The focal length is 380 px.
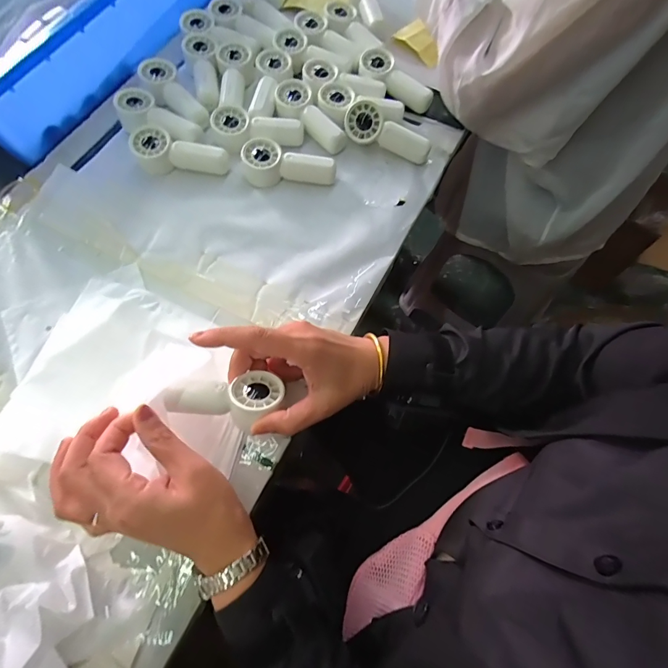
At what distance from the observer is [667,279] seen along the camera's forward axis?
1.187 meters

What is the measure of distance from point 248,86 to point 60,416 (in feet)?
1.546

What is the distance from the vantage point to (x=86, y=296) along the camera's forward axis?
0.402 metres

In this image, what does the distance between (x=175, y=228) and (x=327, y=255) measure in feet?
0.587

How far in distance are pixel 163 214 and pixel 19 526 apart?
0.329 meters

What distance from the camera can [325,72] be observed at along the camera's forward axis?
1.651 feet

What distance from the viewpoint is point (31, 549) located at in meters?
0.297

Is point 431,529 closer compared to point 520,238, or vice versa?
point 431,529

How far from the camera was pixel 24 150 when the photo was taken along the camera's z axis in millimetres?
464

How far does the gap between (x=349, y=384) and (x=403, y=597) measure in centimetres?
18.6

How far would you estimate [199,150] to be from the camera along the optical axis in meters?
0.453

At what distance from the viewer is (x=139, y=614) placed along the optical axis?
305 millimetres

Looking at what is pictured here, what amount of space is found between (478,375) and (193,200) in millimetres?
373

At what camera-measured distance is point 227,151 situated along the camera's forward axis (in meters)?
0.469

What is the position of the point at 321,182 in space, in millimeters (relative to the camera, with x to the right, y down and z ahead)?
(-15, -186, 469)

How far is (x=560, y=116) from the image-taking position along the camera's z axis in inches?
18.32

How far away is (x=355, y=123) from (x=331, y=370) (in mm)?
326

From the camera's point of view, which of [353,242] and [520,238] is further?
[520,238]

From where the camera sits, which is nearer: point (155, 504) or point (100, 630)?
point (155, 504)

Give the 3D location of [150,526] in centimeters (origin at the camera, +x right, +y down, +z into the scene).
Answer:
(-12.5, 13.1, 26.0)

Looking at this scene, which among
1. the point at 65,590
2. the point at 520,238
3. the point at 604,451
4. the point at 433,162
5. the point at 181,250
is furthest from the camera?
the point at 520,238

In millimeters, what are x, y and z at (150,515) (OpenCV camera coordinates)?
(-123, 122, 257)

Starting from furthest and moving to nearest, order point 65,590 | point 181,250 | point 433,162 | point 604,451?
point 433,162 → point 181,250 → point 65,590 → point 604,451
